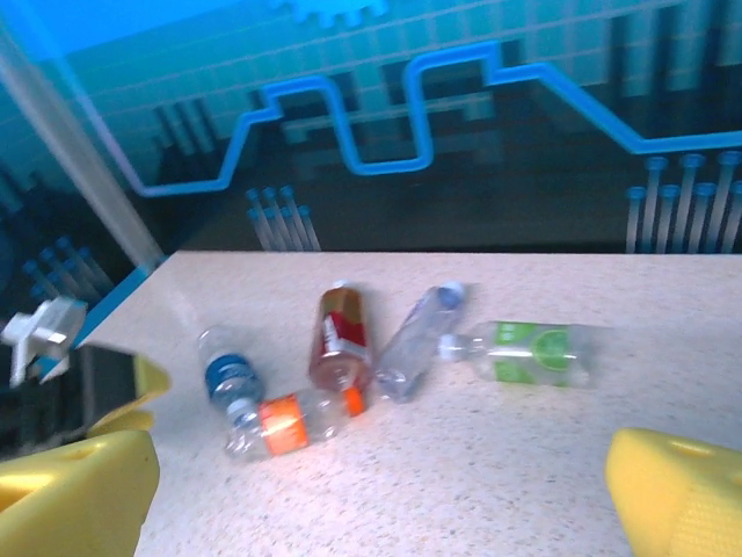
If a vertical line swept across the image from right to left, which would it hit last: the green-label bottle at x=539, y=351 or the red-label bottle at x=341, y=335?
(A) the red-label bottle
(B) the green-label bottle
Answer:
A
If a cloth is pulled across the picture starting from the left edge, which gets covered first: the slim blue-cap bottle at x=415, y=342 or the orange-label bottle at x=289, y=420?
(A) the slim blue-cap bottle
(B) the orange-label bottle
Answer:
B
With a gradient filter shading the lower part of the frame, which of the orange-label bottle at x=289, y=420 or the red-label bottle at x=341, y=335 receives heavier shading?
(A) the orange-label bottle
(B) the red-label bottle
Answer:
A
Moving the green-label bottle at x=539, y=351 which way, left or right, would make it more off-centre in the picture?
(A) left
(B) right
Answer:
B
